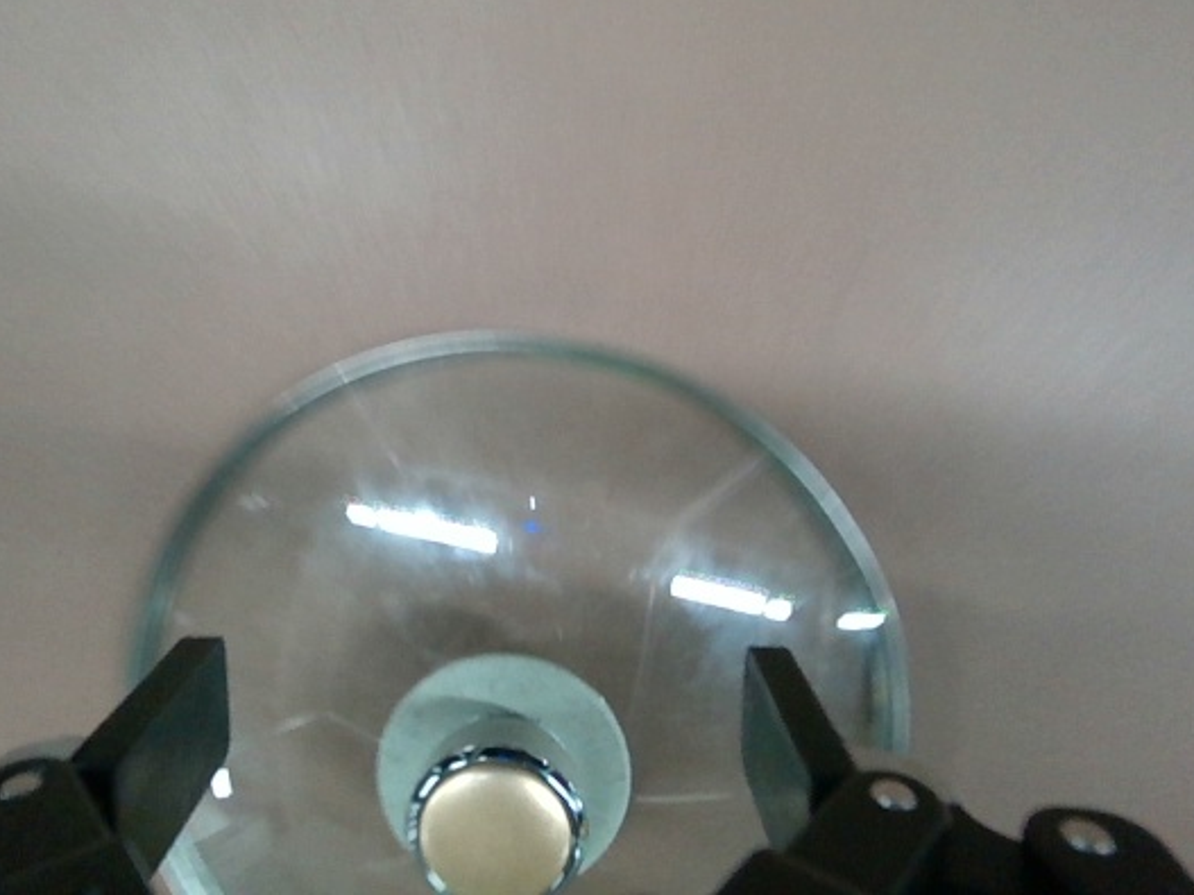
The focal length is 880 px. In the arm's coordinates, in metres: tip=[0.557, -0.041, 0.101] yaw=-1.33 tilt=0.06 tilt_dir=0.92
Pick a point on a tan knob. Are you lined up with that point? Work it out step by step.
Tan knob: pixel (497, 828)
Where the gripper would land: (521, 545)
Offset right in the picture ≈ -0.003 m
Offset up in the picture ≈ -0.054 m
Picture right, in the arm's axes = (cos(yaw), sin(yaw)) = (cos(-1.33), sin(-1.33)) = (0.238, -0.971)
Picture up, in the arm's axes = (-sin(yaw), cos(yaw)) = (0.971, 0.238)
Move = offset right × picture right + offset up × picture up = -0.003 × (0.238, -0.971) + (-0.054) × (0.971, 0.238) = (-0.053, -0.010) m
New position = tip + move = (0.557, -0.041) + (-0.053, -0.010) = (0.504, -0.051) m
Distance to move = √((-0.053)² + (-0.010)²) = 0.054 m
Lined up (within 0.02 m)? 0.054 ≥ 0.02, so no
